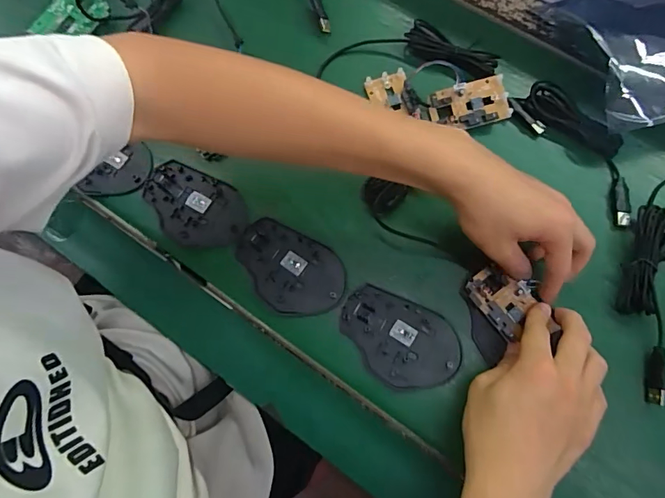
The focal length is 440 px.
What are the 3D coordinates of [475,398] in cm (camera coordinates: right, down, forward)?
(10.6, 11.1, 31.7)

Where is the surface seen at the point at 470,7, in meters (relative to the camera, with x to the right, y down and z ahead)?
(0.154, -0.269, 0.478)

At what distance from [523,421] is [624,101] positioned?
11.96 inches

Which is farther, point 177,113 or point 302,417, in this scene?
point 302,417

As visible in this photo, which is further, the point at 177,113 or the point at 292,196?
the point at 292,196

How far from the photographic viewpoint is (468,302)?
387 millimetres

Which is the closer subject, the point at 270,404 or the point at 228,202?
the point at 270,404

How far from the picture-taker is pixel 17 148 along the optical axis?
24.1 cm

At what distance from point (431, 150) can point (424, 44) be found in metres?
0.21

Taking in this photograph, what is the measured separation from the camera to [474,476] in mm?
286

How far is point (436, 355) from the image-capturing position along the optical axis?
379mm

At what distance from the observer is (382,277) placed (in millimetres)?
421

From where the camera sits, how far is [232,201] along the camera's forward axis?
43.2 cm

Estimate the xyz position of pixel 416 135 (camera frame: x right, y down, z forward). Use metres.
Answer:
(0.060, -0.081, 0.309)

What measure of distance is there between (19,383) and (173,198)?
8.84 inches

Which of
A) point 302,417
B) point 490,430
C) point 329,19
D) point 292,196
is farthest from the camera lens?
point 329,19

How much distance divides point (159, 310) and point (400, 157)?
0.843 feet

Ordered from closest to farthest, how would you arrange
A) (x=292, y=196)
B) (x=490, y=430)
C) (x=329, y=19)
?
1. (x=490, y=430)
2. (x=292, y=196)
3. (x=329, y=19)

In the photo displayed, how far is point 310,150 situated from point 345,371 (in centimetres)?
19.3

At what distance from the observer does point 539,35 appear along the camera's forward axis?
1.507 feet

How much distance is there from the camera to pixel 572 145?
421mm

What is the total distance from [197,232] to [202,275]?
0.04 meters

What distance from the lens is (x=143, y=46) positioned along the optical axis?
0.969ft
